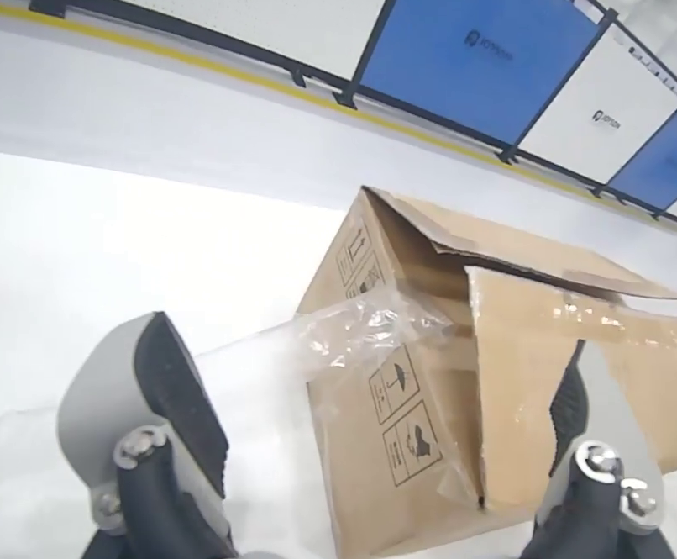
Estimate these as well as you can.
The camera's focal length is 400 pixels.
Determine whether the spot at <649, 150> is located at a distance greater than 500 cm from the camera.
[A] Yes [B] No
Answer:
[B]
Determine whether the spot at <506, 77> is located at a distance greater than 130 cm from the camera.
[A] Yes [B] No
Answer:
[A]
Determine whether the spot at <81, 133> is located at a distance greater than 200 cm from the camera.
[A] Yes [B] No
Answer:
[B]
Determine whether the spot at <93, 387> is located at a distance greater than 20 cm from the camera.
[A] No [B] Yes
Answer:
[A]
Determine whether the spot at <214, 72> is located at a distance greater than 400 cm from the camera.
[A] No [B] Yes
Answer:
[A]
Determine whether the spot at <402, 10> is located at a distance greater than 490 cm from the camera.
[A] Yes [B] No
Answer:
[B]
